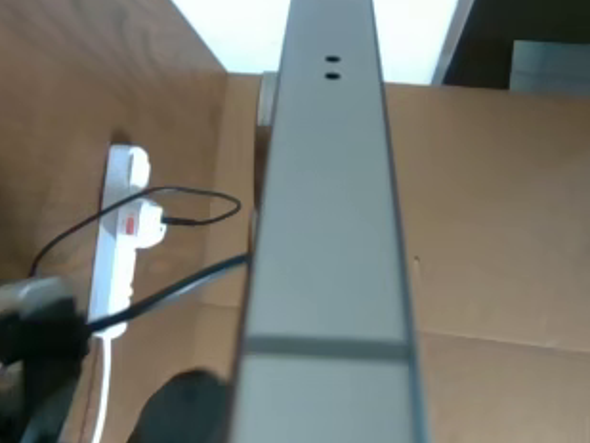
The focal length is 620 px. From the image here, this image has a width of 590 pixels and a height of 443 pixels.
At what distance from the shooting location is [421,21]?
2.639 ft

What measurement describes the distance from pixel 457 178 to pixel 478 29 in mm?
250

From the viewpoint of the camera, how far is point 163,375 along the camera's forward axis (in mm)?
931

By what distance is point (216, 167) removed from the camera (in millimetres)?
1092

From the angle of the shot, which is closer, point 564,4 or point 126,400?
point 126,400

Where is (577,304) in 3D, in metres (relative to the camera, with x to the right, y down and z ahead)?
(0.438, 0.129, 0.963)

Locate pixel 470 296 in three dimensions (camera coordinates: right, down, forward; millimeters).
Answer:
(279, 120, 989)

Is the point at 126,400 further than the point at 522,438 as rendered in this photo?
No

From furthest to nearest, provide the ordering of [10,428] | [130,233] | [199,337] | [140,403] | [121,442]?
[199,337] → [140,403] → [121,442] → [130,233] → [10,428]

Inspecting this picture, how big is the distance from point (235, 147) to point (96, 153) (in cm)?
47.6

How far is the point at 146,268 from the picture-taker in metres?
0.81

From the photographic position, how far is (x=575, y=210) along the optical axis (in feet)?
3.19

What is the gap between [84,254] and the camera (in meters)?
0.63

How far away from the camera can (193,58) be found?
91.2 cm

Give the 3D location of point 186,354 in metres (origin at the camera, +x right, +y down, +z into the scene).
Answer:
(-0.181, 0.220, 1.032)

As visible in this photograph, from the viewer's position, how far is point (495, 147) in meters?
1.00

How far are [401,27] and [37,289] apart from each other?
67.5 cm

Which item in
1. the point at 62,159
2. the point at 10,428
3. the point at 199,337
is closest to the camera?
the point at 10,428

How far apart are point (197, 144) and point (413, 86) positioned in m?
0.37

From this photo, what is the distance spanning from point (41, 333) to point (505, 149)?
34.24 inches

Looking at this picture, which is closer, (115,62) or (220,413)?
(220,413)

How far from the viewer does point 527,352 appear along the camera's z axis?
97.0 cm

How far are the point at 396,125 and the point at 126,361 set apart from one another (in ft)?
1.87
